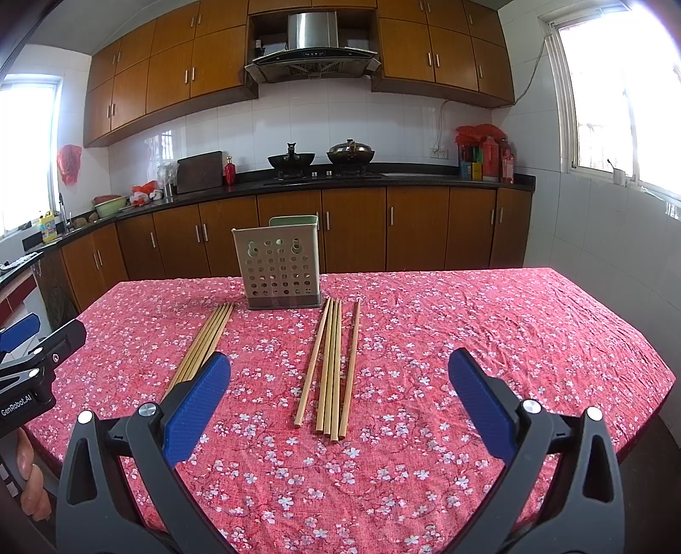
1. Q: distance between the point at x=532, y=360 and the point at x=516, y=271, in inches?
14.2
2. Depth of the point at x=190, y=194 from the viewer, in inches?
64.2
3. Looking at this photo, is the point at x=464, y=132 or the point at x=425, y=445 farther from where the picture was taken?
point at x=464, y=132
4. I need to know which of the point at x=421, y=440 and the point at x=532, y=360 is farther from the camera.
point at x=532, y=360
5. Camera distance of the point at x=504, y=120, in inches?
64.1
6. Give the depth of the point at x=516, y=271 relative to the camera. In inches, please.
22.1
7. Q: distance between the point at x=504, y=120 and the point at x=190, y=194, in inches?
102.7
